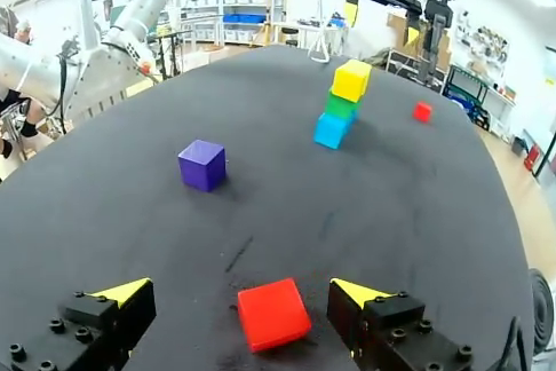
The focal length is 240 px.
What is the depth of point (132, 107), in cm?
34.0
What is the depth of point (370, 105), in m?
0.369
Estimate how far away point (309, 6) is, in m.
3.205
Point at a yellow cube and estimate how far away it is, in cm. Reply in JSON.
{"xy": [352, 75], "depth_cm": 20.9}
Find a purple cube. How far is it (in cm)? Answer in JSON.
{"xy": [203, 159], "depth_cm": 18.8}
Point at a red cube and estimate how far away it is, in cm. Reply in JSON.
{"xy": [273, 317], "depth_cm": 10.7}
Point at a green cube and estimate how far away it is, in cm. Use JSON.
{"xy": [340, 108], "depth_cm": 24.5}
